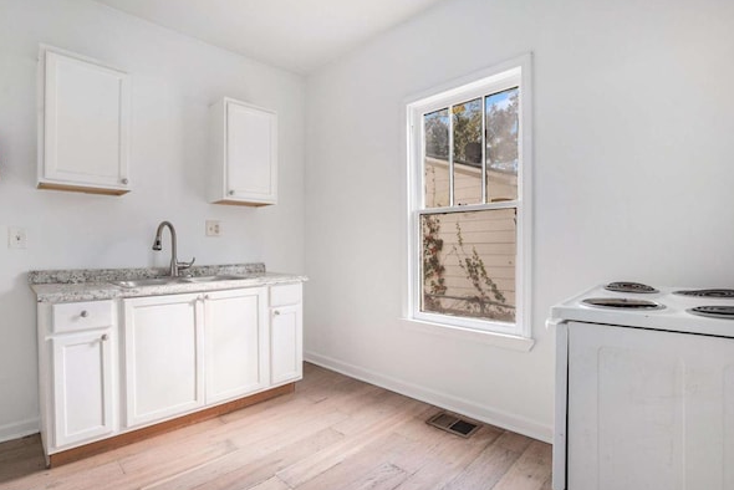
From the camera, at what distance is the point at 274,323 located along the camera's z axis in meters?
2.66

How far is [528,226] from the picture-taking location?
2.19 m

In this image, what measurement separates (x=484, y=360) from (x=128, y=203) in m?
2.61

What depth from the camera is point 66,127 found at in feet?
6.92

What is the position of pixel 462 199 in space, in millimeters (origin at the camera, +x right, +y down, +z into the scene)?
(648, -309, 2597)

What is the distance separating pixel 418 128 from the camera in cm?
283

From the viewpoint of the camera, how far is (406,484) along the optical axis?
69.1 inches

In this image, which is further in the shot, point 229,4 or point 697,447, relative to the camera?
point 229,4

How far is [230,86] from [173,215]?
3.91ft

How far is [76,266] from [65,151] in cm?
74

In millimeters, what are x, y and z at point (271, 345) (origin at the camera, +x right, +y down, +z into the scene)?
(-673, 707, 2658)

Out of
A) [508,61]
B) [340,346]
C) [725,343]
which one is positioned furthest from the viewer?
[340,346]

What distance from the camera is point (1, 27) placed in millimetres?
2185

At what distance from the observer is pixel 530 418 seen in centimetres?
217

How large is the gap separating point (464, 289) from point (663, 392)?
1.61 meters

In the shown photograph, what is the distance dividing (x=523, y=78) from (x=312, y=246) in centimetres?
223

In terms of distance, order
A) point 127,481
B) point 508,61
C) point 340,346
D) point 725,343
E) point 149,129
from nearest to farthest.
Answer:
point 725,343
point 127,481
point 508,61
point 149,129
point 340,346

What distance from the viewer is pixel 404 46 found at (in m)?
2.83

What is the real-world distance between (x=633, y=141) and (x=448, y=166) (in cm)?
110

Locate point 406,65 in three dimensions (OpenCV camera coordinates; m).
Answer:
(0.29, -1.32, 2.83)

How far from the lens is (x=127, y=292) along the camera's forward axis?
2027 millimetres

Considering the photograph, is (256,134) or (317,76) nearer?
(256,134)

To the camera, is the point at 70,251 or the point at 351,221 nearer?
the point at 70,251
